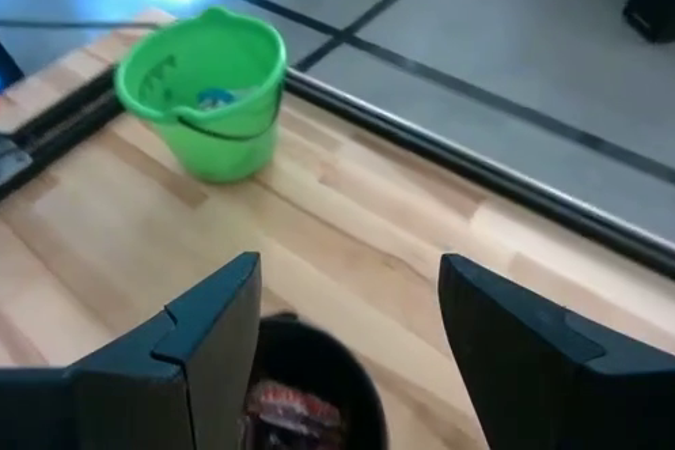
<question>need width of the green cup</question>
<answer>0.173 metres</answer>
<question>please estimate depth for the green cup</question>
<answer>0.498 metres</answer>
